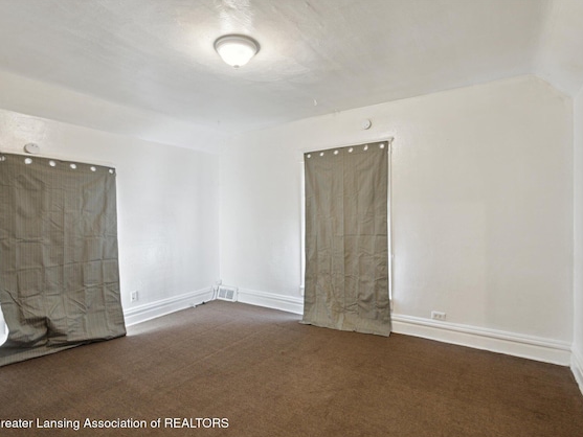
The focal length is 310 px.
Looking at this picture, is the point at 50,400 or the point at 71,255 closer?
the point at 50,400

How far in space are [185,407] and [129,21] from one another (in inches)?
104

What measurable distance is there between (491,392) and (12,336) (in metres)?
4.04

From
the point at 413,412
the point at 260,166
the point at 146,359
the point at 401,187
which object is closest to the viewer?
the point at 413,412

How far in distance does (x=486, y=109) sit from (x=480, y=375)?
7.93 ft

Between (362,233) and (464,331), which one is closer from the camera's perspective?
(464,331)

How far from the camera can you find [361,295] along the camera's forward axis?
364 cm

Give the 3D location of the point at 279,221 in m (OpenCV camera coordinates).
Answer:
(-0.16, 0.04, 4.41)

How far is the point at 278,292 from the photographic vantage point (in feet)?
14.6

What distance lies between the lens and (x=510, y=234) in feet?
9.51

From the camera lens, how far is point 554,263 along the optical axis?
272cm

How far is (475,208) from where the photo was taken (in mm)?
3062

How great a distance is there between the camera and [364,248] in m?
3.63

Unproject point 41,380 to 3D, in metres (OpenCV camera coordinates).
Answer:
(-2.03, 1.31, 2.53)

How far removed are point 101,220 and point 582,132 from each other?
4.61 meters

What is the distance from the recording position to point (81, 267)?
132 inches

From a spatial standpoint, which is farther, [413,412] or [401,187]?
[401,187]

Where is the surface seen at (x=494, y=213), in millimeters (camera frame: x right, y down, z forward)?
(1949, -45, 2971)

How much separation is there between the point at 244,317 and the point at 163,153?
97.6 inches

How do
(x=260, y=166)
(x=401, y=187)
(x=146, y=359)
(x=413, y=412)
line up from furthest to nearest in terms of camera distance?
1. (x=260, y=166)
2. (x=401, y=187)
3. (x=146, y=359)
4. (x=413, y=412)

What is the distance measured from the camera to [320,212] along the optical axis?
395 centimetres

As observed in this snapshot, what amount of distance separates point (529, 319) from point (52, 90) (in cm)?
497

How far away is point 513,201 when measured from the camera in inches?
114
